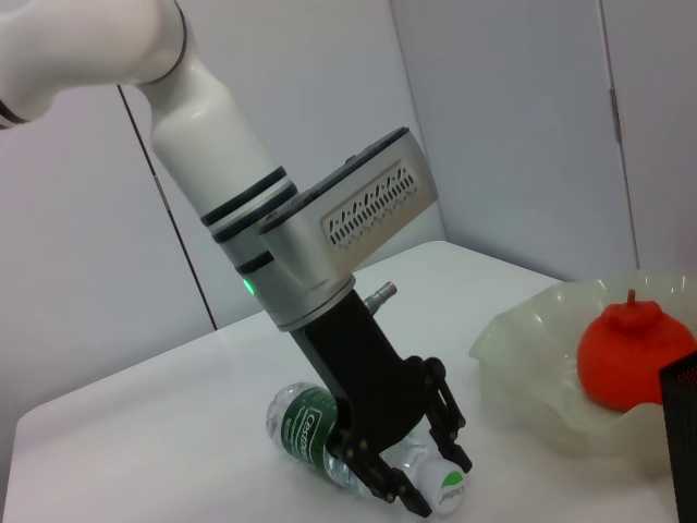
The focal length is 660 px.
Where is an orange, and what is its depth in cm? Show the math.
Position in the image: (628, 351)
Endpoints: (598, 403), (661, 310)
Apparent size = √((661 − 598)² + (403 − 310)²) = 112 px
Physical size ≈ 8.3 cm
Distance from the camera = focal length × physical size / apparent size = 660 × 8.3 / 112 = 48.9 cm
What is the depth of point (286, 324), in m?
0.371
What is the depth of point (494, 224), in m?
0.831
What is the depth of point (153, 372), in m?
0.799
